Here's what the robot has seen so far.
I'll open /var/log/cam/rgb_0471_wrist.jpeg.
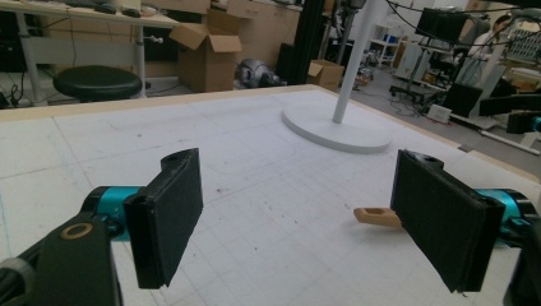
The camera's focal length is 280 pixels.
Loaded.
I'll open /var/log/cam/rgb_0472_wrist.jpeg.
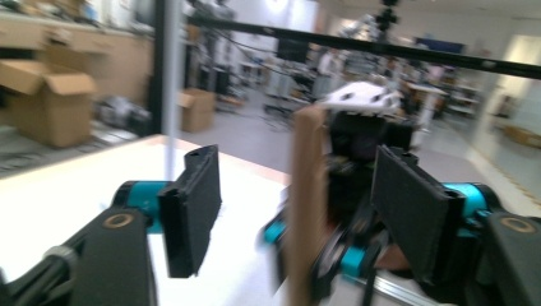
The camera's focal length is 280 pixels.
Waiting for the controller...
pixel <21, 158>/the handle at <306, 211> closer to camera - the handle at <306, 211>
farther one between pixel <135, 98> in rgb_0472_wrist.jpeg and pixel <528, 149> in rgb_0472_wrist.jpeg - pixel <528, 149> in rgb_0472_wrist.jpeg
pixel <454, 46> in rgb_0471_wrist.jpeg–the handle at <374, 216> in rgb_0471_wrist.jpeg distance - 3.9 m
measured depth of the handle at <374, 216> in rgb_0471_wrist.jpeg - 0.3 m
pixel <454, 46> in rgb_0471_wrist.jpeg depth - 3.3 m
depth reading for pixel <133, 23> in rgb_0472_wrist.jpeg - 3.2 m
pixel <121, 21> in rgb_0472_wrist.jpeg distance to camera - 3.1 m
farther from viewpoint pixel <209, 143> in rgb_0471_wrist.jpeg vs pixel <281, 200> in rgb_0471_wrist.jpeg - pixel <209, 143> in rgb_0471_wrist.jpeg
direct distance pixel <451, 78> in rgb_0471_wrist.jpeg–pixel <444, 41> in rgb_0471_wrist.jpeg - 0.4 m
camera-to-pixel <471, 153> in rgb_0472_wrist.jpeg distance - 3.7 m
